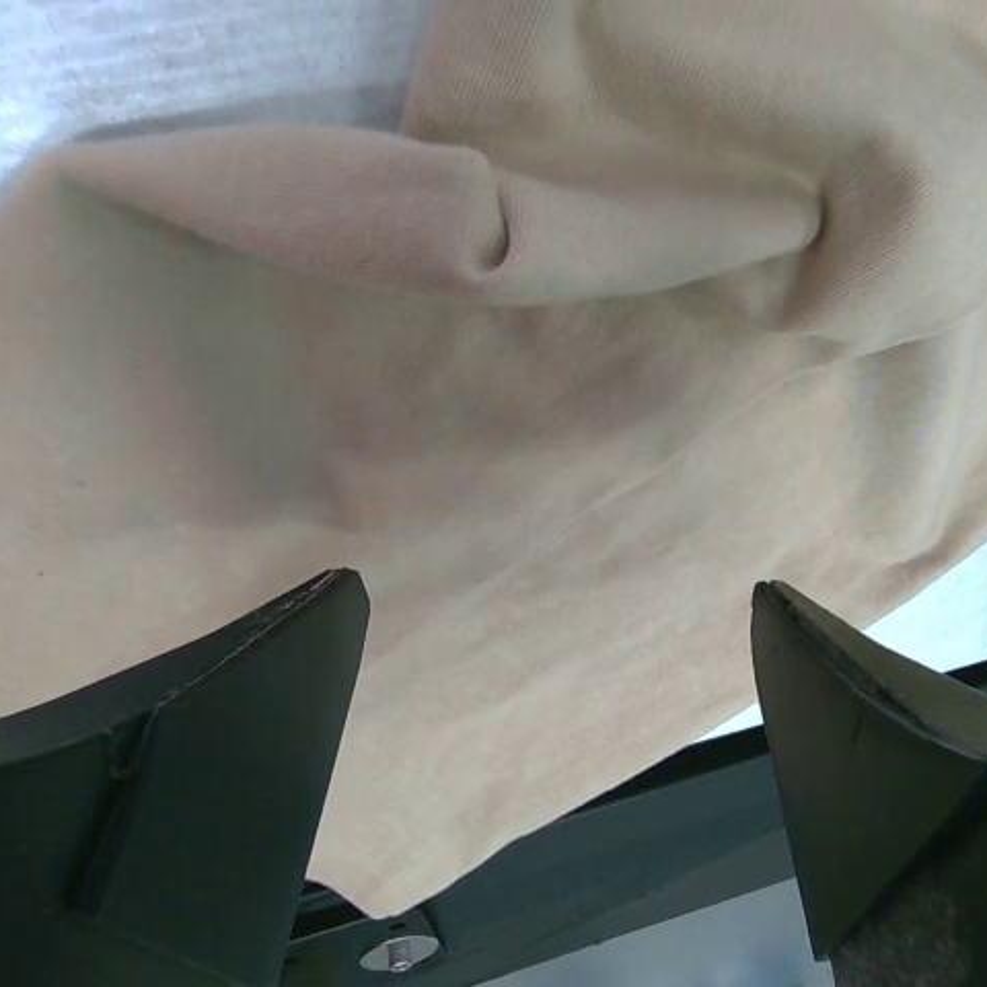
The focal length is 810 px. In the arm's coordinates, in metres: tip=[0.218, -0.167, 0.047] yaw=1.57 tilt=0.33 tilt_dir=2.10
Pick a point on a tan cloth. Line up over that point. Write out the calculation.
Tan cloth: pixel (712, 297)
Going straight down, the gripper lands at: (514, 479)
Error right in the image ≈ 0.041 m
Error up in the image ≈ 0.038 m
Image right, in the arm's axes = (cos(yaw), sin(yaw)) = (cos(1.57), sin(1.57)) = (0.001, 1.000)
Image up, in the arm's axes = (-sin(yaw), cos(yaw)) = (-1.000, 0.001)
Move = error right × image right + error up × image up = 0.041 × (0.001, 1.000) + 0.038 × (-1.000, 0.001) = (-0.038, 0.041) m
Target = tip + move = (0.218, -0.167) + (-0.038, 0.041) = (0.180, -0.126) m
Length of the move = √((-0.038)² + 0.041²) = 0.056 m
Lined up before the move (within 0.02 m)? 0.056 ≥ 0.02, so no
